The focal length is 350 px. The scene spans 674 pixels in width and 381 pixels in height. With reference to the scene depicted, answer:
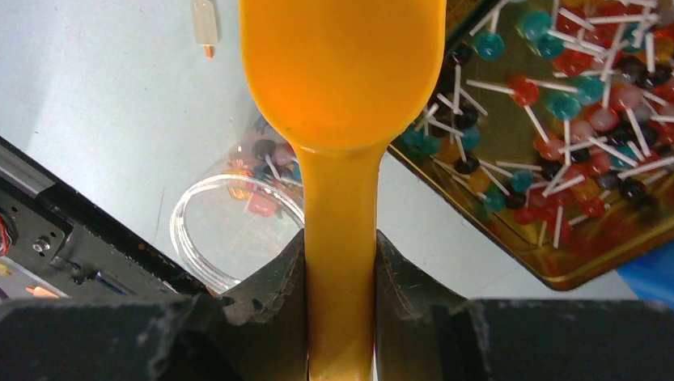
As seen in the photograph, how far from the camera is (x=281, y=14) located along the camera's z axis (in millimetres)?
98

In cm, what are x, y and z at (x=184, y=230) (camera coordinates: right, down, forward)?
(-9.0, 2.4, 20.7)

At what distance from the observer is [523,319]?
0.032 m

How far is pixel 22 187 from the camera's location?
33.6 centimetres

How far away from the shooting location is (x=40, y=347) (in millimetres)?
32

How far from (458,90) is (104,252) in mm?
371

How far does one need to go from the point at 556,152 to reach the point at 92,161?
1.198 ft

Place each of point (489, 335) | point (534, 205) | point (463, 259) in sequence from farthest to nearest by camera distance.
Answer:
point (463, 259) → point (534, 205) → point (489, 335)

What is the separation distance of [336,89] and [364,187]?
0.096 feet

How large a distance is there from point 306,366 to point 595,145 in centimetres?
21.8

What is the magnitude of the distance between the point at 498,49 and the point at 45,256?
1.513 feet

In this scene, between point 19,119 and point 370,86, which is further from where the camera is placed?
point 19,119

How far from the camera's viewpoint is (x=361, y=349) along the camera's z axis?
108 mm

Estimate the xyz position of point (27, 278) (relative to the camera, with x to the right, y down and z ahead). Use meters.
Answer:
(-0.356, 0.102, 0.401)

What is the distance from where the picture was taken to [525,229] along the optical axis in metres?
0.251

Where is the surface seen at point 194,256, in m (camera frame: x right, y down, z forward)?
(-0.087, 0.040, 0.213)

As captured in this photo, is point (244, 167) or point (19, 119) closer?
point (244, 167)

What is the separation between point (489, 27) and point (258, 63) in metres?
0.155

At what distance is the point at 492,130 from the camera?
0.228m

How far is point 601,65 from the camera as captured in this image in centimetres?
19.1

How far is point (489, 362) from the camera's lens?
0.099 feet

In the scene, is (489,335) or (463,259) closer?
(489,335)

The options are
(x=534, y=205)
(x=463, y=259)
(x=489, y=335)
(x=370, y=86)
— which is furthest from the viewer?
(x=463, y=259)
